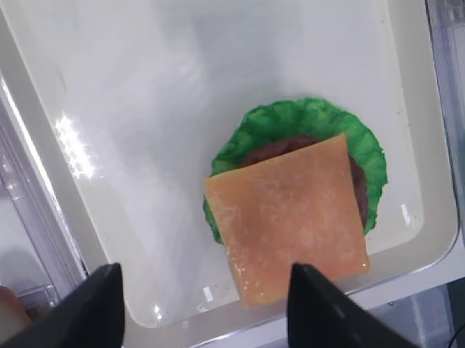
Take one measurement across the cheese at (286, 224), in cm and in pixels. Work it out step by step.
Physical span ≈ 8.1 cm
Edge pixels: (225, 245), (356, 202)
Apparent span = sqrt((356 - 225)^2 + (245 - 202)^2) = 138 px
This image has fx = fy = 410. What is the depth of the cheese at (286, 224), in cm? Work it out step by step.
Depth = focal length * physical span / apparent span = 410 * 8.1 / 138 = 24.1 cm
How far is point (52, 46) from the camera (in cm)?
25.6
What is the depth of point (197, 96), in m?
0.271
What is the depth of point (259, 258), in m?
0.249
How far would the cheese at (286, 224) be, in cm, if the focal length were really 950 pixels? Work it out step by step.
Depth = focal length * physical span / apparent span = 950 * 8.1 / 138 = 55.8 cm
